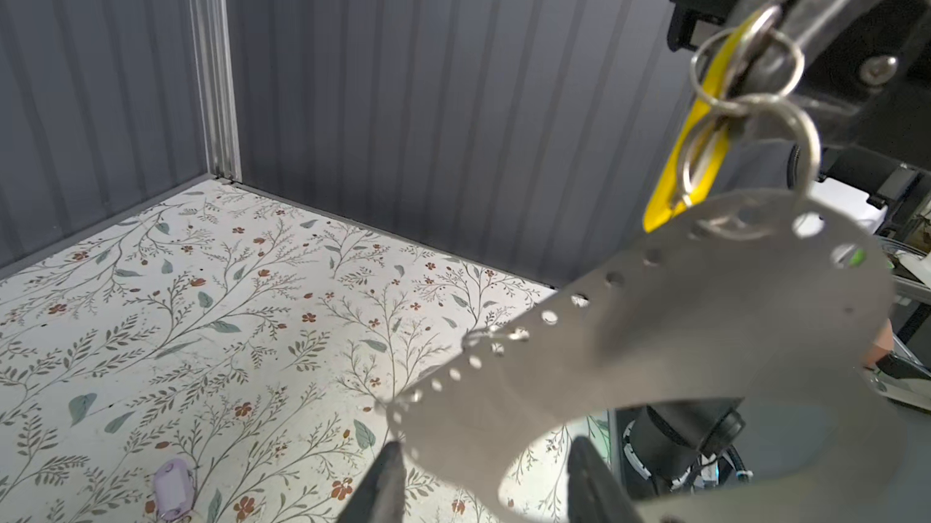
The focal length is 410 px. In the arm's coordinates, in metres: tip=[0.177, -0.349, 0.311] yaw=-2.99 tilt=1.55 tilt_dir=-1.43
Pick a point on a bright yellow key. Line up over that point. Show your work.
Bright yellow key: at (692, 143)
Spot straight below the gripper: below the picture
Gap right in the picture ≈ 0.031 m
Gap up in the picture ≈ 0.022 m
Picture right, in the arm's axes = (cos(yaw), sin(yaw)) = (cos(-2.99), sin(-2.99)) = (-0.989, -0.151)
Picture up, in the arm's axes = (-sin(yaw), cos(yaw)) = (0.151, -0.989)
Move = gap right × picture right + gap up × picture up = 0.031 × (-0.989, -0.151) + 0.022 × (0.151, -0.989) = (-0.027, -0.026) m
Target = tip + move = (0.177, -0.349) + (-0.027, -0.026) = (0.150, -0.375) m
Distance to move = √((-0.027)² + (-0.026)²) = 0.037 m
Already lined up (within 0.02 m)? 0.037 ≥ 0.02, so no
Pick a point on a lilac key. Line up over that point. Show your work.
Lilac key: at (172, 484)
Spot straight below the gripper: below the picture
Gap right in the picture ≈ -0.207 m
Gap up in the picture ≈ 0.144 m
Picture right, in the arm's axes = (cos(yaw), sin(yaw)) = (cos(-2.99), sin(-2.99)) = (-0.989, -0.151)
Picture up, in the arm's axes = (-sin(yaw), cos(yaw)) = (0.151, -0.989)
Move = gap right × picture right + gap up × picture up = -0.207 × (-0.989, -0.151) + 0.144 × (0.151, -0.989) = (0.226, -0.111) m
Target = tip + move = (0.177, -0.349) + (0.226, -0.111) = (0.403, -0.460) m
Distance to move = √(0.226² + (-0.111)²) = 0.252 m
Already lined up (within 0.02 m)? 0.252 ≥ 0.02, so no
